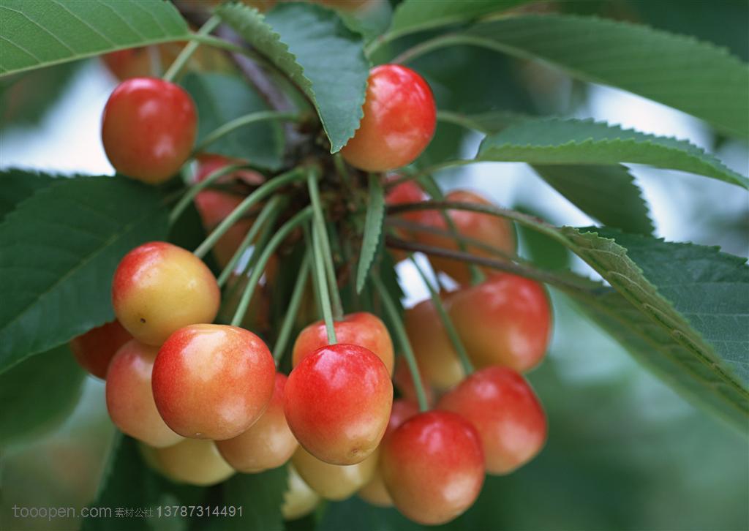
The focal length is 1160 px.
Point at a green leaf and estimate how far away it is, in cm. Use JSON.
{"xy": [371, 230], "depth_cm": 21.6}
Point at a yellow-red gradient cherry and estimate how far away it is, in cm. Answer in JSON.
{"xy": [213, 381], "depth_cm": 19.3}
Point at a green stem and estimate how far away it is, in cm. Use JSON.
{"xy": [401, 339], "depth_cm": 24.2}
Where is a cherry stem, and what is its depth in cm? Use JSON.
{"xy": [323, 243], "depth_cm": 22.0}
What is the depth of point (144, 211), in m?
0.240
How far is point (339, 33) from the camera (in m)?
0.223
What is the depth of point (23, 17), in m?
0.207
